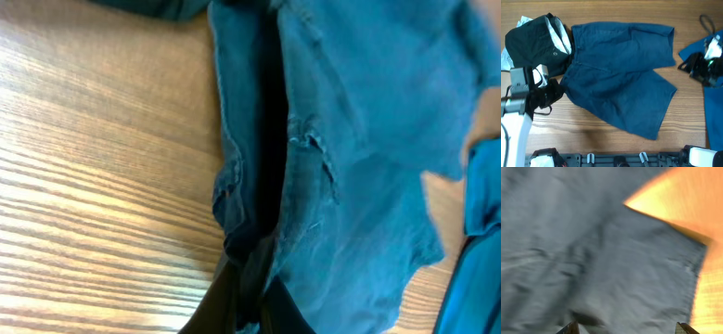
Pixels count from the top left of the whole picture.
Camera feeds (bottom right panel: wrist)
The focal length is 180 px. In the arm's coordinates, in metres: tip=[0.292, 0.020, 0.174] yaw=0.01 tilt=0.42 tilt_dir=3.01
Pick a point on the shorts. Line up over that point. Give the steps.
Shorts: pixel (595, 249)
Where the gripper would land: (685, 245)
Gap right in the image ≈ -0.164 m
Gap up in the image ≈ -0.026 m
Image right, in the arm's axes = (cos(yaw), sin(yaw)) = (cos(0.01), sin(0.01)) = (1.000, 0.010)
Image up, in the arm's axes = (-sin(yaw), cos(yaw)) = (-0.010, 1.000)
Move = gap right * image right + gap up * image up = -0.164 * (1.000, 0.010) + (-0.026) * (-0.010, 1.000) = (-0.164, -0.028) m
Goal = tip + move = (0.292, 0.020) + (-0.164, -0.028) = (0.128, -0.008) m
Distance to move = sqrt((-0.164)^2 + (-0.028)^2) = 0.166 m
Lined up already (within 0.02 m)? 0.166 >= 0.02, so no
